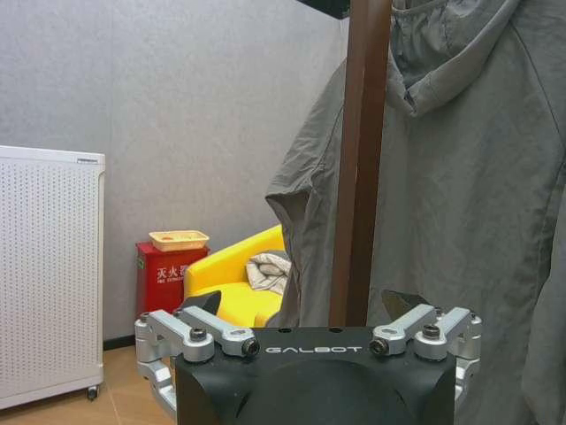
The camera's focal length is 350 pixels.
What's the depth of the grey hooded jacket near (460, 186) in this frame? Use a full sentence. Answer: The grey hooded jacket near (460, 186) lies at roughly 15.1 inches from the camera.
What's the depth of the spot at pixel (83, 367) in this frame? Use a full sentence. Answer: The spot at pixel (83, 367) lies at roughly 52.1 inches from the camera.
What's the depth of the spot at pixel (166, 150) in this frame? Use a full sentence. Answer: The spot at pixel (166, 150) lies at roughly 66.2 inches from the camera.
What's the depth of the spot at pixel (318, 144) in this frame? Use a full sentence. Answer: The spot at pixel (318, 144) lies at roughly 22.0 inches from the camera.
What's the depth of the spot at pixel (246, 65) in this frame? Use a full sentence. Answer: The spot at pixel (246, 65) lies at roughly 71.9 inches from the camera.
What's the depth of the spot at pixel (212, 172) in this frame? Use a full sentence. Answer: The spot at pixel (212, 172) lies at roughly 72.1 inches from the camera.
